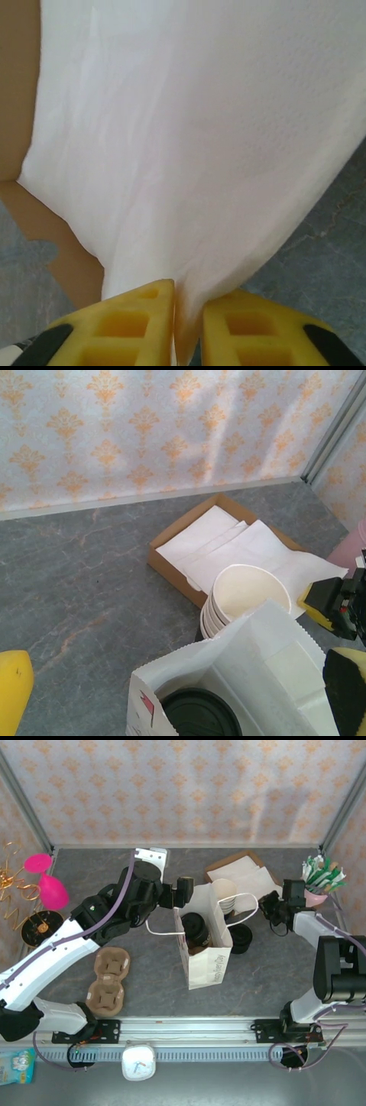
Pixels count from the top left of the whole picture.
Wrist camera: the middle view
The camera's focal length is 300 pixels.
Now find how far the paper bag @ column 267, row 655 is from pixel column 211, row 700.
7.8 centimetres
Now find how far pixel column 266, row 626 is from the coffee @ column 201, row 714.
11.1 centimetres
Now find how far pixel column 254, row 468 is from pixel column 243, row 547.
28.6 centimetres
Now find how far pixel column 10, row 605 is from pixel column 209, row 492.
48.9 centimetres
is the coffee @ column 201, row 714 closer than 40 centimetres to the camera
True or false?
true
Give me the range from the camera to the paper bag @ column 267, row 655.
24.3 centimetres
